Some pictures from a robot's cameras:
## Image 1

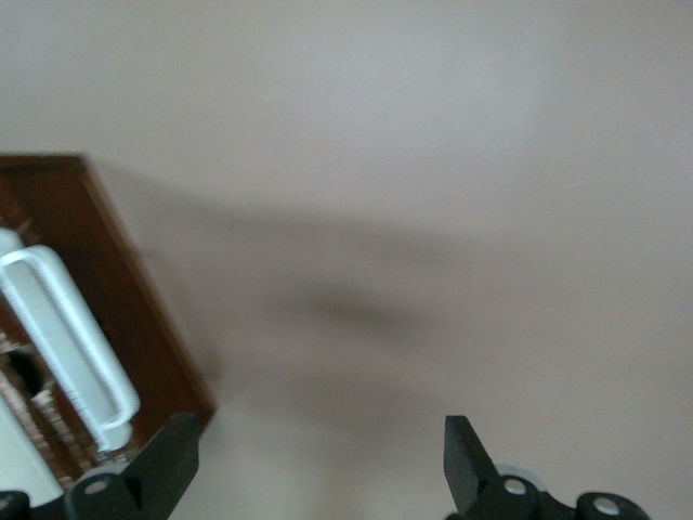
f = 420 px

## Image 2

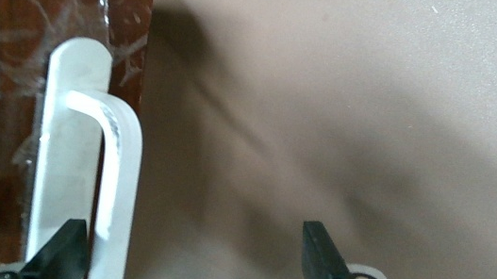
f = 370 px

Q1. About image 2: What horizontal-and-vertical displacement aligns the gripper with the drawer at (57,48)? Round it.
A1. 0.06 meters to the left / 0.07 meters up

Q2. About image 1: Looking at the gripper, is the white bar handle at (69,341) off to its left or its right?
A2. Left

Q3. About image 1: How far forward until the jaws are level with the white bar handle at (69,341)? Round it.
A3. About 0.21 meters

